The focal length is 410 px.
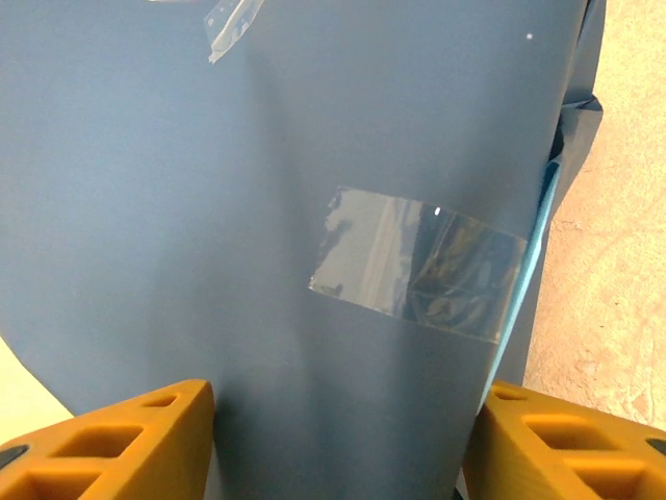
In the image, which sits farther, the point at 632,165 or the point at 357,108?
the point at 632,165

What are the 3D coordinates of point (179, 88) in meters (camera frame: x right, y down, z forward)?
(-0.046, -0.049, 0.123)

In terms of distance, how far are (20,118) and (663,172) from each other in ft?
0.70

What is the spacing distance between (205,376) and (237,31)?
0.315 feet

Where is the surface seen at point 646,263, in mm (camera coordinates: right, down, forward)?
(92, 5, 115)

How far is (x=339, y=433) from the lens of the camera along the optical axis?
0.249ft

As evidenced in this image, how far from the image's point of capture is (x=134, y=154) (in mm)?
126

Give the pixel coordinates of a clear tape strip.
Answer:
(416, 266)

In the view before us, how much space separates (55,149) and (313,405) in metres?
0.13

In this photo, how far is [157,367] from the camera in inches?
4.27

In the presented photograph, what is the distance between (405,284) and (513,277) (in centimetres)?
1.9

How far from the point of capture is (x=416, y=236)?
7.8cm

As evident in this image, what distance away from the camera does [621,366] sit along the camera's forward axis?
11.3cm

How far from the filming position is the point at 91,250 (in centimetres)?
12.9

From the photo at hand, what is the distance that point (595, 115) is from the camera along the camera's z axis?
13.0 cm

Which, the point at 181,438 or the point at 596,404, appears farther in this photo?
the point at 596,404

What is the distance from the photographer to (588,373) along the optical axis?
11.7 cm

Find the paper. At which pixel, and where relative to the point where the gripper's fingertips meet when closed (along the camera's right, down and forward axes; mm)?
(209, 208), offset (-33, -45, 15)

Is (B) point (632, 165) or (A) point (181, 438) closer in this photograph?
(A) point (181, 438)
